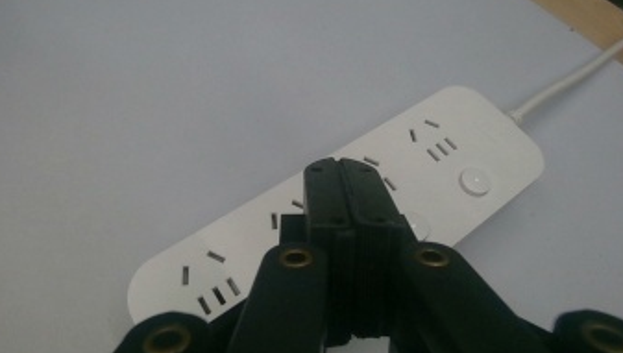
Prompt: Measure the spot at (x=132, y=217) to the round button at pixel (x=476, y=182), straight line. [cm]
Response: 16.9 centimeters.

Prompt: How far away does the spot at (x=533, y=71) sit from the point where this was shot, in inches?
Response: 11.2 inches.

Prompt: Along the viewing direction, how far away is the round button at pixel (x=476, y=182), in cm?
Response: 19.3 centimeters.

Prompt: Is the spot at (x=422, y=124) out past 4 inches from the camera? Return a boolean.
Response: True

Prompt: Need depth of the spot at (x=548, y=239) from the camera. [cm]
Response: 22.4 centimeters.

